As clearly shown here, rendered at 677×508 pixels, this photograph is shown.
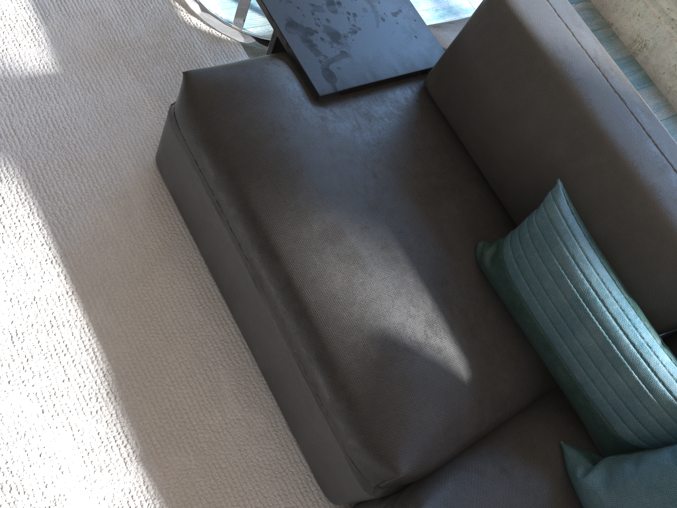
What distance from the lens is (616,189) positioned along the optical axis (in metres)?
1.14

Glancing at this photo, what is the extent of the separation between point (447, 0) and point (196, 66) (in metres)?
1.09

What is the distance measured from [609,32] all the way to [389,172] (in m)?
1.82

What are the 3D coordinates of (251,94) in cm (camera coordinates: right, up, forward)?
(-19, 34, 127)

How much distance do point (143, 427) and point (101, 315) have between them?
272 mm

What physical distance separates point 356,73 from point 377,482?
0.91 m

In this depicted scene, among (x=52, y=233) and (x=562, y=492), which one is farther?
(x=52, y=233)

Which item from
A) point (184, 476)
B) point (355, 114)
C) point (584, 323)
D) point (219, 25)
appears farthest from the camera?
point (219, 25)

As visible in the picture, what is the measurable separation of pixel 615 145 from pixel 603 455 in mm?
612

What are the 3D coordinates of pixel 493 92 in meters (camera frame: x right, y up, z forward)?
(0.34, 0.35, 1.28)

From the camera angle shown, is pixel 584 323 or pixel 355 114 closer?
pixel 584 323

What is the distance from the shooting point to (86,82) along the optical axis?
1580 mm

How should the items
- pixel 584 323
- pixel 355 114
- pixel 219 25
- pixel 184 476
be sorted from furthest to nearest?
pixel 219 25, pixel 355 114, pixel 184 476, pixel 584 323

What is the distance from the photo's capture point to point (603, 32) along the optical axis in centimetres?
254

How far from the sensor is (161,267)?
1.43m

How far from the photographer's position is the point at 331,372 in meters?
1.12

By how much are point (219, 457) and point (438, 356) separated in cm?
54

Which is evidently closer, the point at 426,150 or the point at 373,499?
the point at 373,499

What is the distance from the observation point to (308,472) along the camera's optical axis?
1.35 m

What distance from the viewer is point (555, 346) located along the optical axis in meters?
1.14

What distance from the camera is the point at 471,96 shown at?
4.36 feet

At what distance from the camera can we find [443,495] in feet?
3.52

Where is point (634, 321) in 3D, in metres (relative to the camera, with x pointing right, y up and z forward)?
(0.55, -0.12, 1.09)
